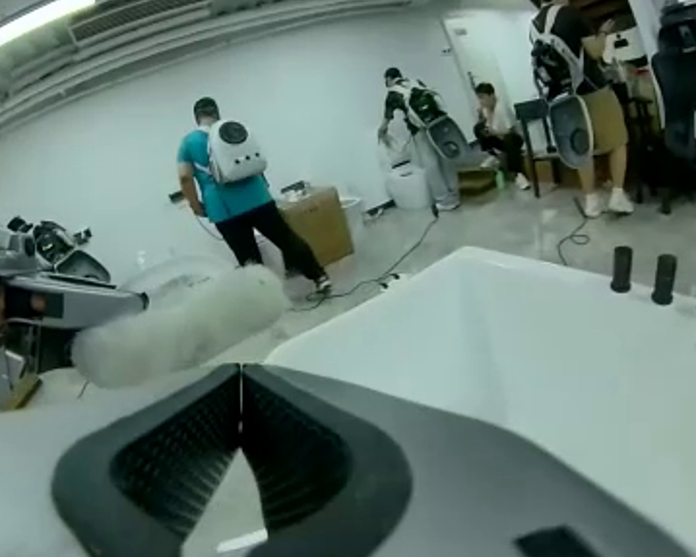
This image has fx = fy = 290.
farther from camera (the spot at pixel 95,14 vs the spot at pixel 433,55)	spot at pixel 433,55
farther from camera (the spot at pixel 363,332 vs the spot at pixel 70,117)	spot at pixel 70,117
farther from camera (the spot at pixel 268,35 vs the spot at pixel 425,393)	spot at pixel 268,35
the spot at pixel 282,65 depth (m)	2.7
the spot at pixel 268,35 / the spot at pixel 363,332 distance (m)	3.4
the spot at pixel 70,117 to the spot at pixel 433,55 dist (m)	4.7
